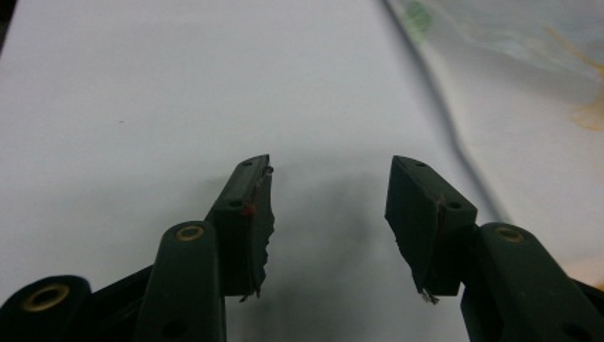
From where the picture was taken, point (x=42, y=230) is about 12.9 cm away.
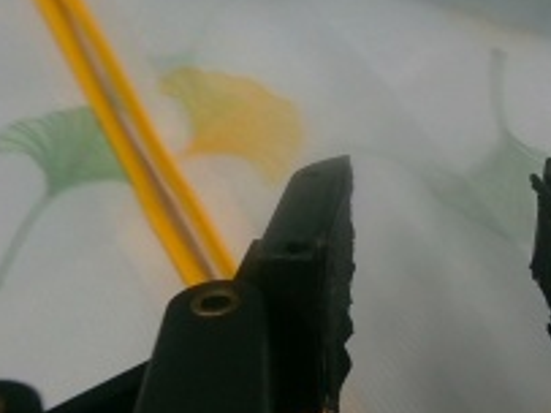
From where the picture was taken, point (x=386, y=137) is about 18.0 cm away.
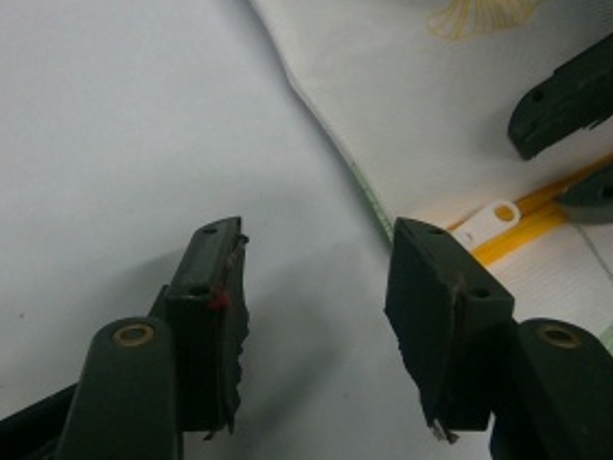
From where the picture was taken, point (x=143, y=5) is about 15.1 cm away.
